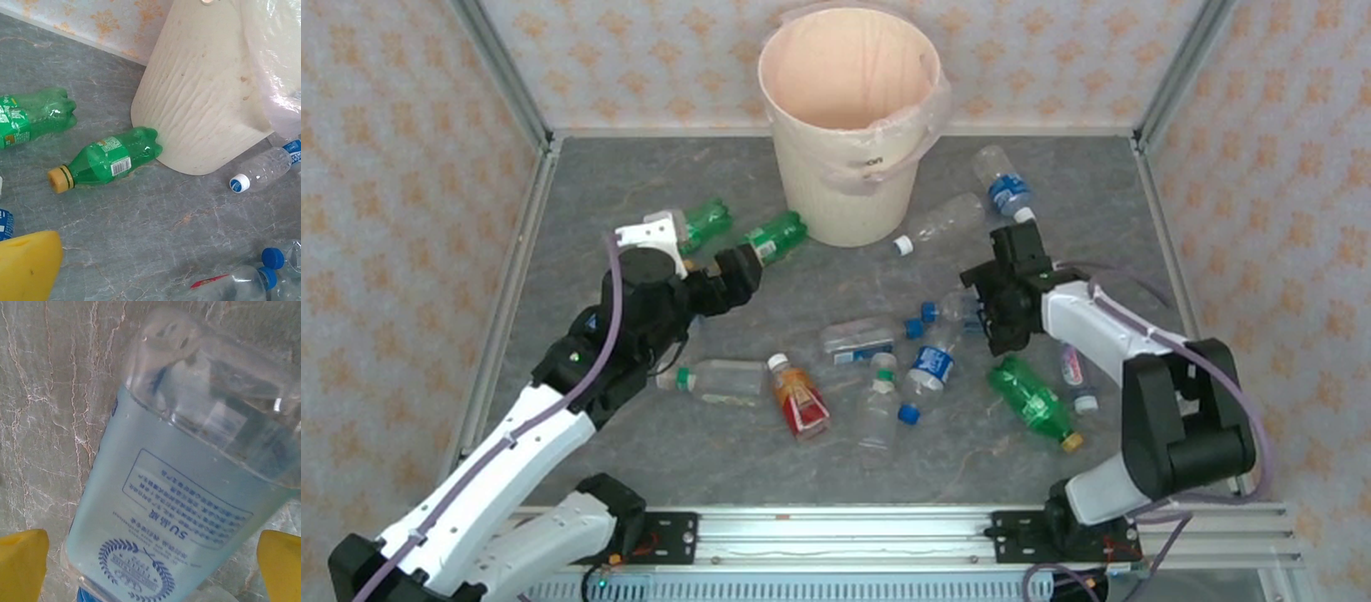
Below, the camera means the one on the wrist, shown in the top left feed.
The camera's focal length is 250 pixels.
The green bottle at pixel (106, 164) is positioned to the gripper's left.
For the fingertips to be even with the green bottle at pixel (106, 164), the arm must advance 204mm.
